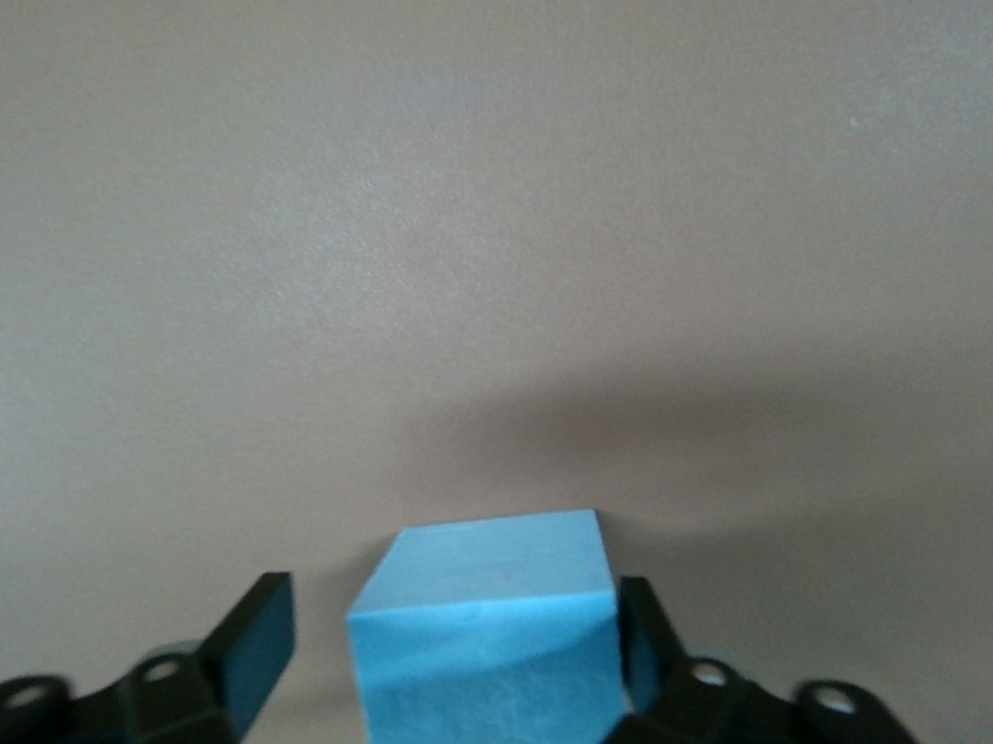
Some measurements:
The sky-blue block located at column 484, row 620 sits 3.3 cm from the gripper's fingertips.
